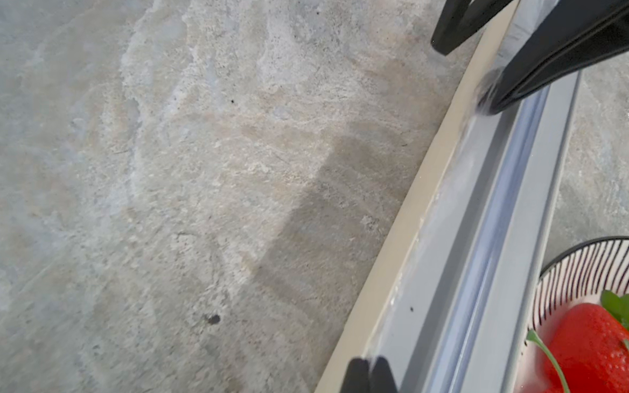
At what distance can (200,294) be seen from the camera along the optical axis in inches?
6.69

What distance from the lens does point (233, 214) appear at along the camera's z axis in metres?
0.183

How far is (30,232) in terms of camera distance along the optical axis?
170 millimetres

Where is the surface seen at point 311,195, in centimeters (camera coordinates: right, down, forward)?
(0.0, -0.1, 19.2)

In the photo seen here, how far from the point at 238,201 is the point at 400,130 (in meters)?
0.101

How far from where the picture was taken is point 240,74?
0.209 meters

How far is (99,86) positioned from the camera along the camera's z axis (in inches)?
7.67

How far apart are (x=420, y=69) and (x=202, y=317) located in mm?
186

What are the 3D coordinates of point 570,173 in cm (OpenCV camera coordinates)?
(17.5, -1.5, 22.3)

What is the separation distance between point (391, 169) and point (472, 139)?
2.63 inches

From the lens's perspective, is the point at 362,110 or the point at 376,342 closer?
the point at 376,342

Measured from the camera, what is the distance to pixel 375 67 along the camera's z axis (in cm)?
22.6

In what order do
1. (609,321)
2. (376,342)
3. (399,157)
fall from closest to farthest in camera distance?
1. (376,342)
2. (609,321)
3. (399,157)

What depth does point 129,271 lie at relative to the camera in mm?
169

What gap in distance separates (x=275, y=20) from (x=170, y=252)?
0.142m

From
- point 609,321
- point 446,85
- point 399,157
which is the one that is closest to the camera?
point 609,321

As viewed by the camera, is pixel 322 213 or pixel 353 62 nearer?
pixel 322 213

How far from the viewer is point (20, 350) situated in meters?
0.156

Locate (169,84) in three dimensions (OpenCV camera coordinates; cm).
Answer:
(-7.5, -5.6, 20.1)

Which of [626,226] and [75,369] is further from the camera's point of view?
[626,226]

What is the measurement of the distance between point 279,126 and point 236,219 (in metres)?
0.054

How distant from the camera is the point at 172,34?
21.1 cm

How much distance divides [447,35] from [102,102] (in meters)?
0.169
